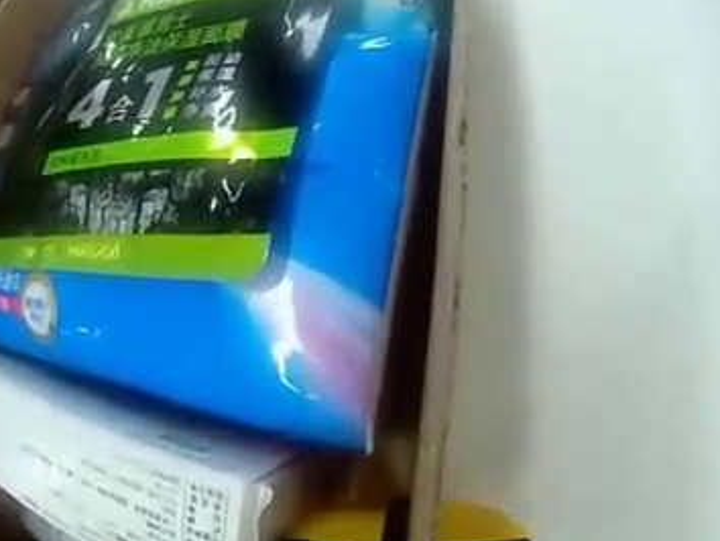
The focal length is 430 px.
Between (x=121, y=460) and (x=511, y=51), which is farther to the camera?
(x=511, y=51)

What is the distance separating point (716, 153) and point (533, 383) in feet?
0.417

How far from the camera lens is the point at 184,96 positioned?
8.8cm

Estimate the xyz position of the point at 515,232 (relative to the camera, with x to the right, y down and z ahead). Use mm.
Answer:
(50, -13, 132)

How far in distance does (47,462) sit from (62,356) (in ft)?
0.085

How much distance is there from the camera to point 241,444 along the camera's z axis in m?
0.081

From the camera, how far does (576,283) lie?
0.408 feet

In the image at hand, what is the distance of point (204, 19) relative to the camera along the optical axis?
0.312 ft

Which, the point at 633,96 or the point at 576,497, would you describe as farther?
the point at 633,96

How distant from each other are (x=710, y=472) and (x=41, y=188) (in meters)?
0.224

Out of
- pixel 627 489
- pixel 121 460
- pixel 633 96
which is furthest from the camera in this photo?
pixel 633 96

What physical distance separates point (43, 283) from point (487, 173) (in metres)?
0.136

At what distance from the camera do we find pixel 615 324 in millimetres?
119

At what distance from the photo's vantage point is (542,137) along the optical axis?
14.0 cm

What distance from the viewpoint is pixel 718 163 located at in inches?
4.96

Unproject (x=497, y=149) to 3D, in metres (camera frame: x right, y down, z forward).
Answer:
(0.047, -0.043, 0.141)

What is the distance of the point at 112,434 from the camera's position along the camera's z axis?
0.071 meters

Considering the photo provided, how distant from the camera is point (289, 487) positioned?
77 mm

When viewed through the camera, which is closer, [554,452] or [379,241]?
[379,241]

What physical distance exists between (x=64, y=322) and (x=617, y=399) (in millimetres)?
156

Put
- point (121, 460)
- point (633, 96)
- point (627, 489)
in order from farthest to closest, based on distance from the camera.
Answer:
point (633, 96), point (627, 489), point (121, 460)

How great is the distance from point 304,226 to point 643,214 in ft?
0.392

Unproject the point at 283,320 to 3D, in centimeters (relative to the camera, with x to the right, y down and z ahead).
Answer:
(-1.4, 0.9, 7.6)
